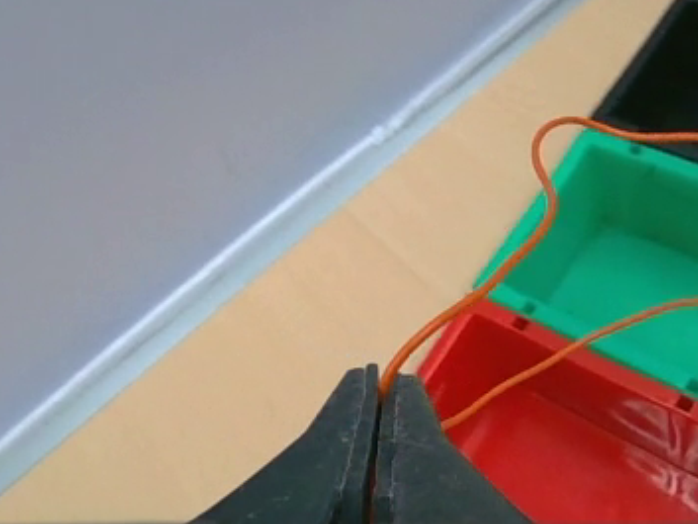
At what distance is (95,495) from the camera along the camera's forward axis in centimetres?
50.9

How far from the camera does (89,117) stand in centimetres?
46.7

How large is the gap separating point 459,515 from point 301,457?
2.7cm

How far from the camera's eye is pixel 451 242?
0.52 meters

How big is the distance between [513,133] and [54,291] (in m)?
0.33

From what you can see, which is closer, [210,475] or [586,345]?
[586,345]

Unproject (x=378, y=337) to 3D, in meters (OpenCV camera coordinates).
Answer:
(0.020, 0.049, 0.500)

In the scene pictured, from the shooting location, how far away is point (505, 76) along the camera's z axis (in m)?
0.58

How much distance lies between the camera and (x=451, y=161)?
1.830 feet

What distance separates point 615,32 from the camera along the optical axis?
1.878ft

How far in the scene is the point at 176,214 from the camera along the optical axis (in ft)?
1.79

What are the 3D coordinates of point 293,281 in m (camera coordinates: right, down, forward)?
(-0.038, 0.014, 0.547)

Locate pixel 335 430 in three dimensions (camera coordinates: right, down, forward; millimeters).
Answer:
(-2, 24, 109)

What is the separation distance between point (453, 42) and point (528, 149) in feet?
0.39

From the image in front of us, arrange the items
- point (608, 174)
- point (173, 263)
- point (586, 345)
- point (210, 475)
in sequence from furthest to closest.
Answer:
point (173, 263), point (210, 475), point (608, 174), point (586, 345)

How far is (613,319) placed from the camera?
0.45m

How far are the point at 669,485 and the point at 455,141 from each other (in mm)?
287

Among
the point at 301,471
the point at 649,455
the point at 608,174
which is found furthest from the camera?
the point at 608,174

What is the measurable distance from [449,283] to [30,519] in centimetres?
31.6

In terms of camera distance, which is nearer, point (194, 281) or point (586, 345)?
point (586, 345)

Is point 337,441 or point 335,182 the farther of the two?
point 335,182

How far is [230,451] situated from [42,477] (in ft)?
0.46

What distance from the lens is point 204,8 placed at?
46.9 cm
